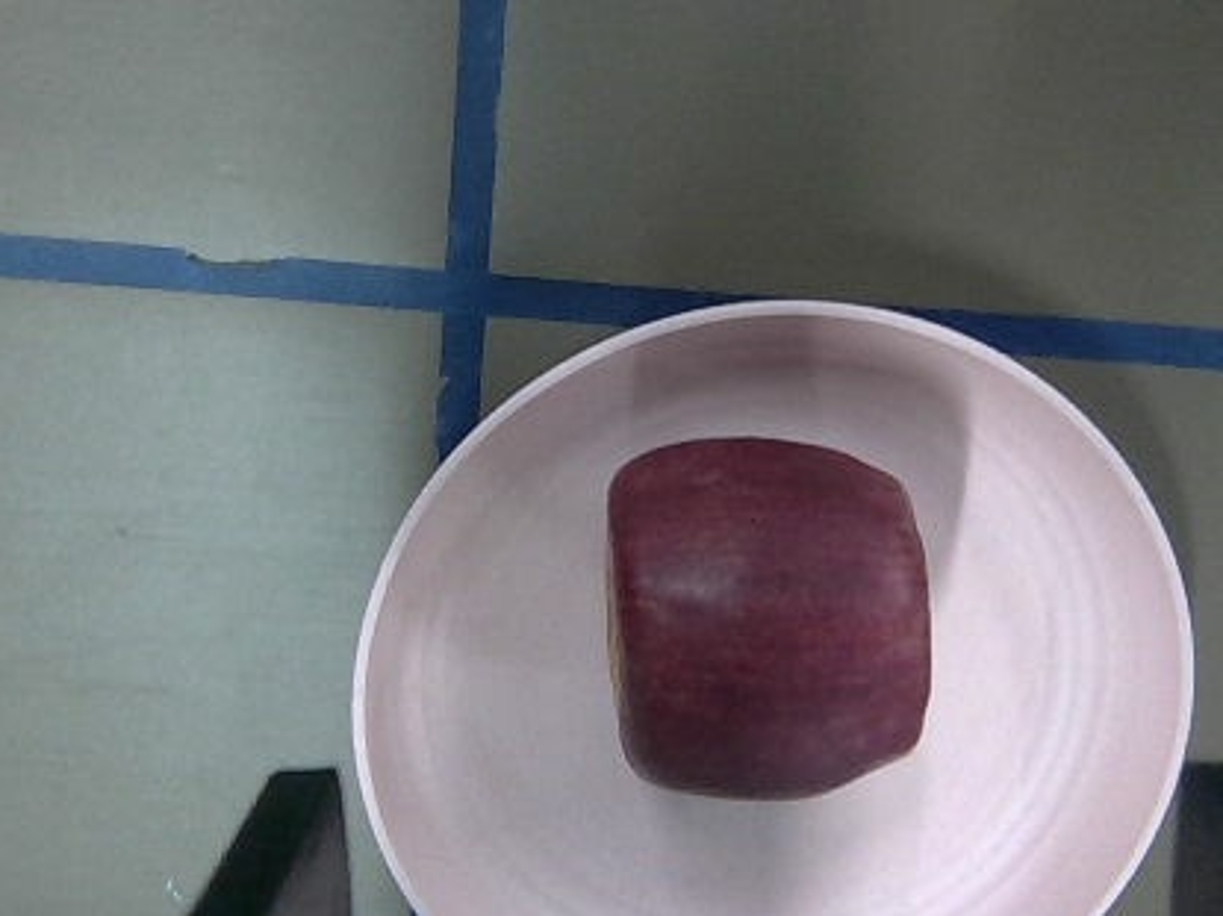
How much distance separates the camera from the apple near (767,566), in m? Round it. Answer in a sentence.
Looking through the camera, the apple near (767,566) is about 0.26 m away.
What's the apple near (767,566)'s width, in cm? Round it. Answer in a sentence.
The real-world width of the apple near (767,566) is close to 6 cm.
